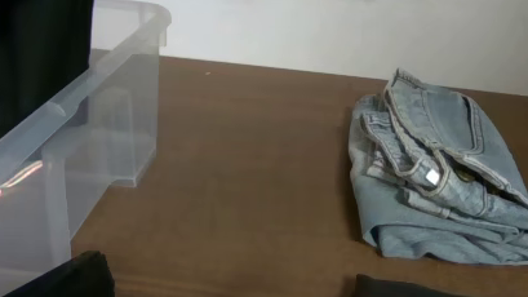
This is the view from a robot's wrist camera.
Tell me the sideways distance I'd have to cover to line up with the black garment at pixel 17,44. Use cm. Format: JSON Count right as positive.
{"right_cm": -17.0}
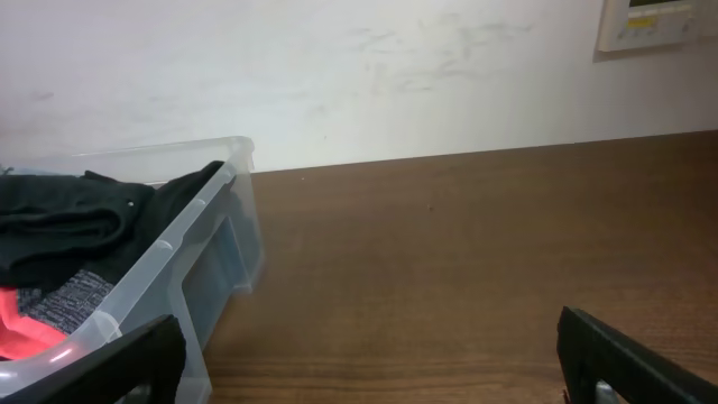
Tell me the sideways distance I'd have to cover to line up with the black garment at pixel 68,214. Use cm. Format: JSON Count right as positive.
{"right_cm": -19.3}
